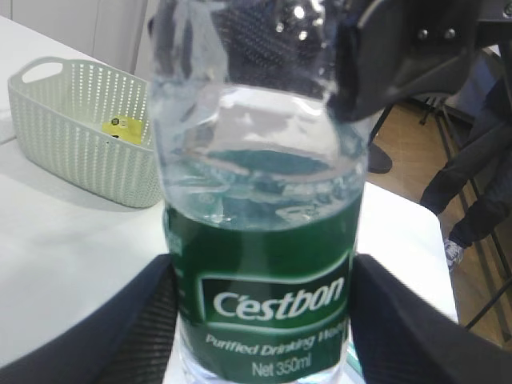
1. What left-right and up-down translation of the end effector aligns it with the bottle, leaving depth alone?
0.1cm to the left and 4.1cm up
2. Guess how far the bottle is from the lens.
around 9.5cm
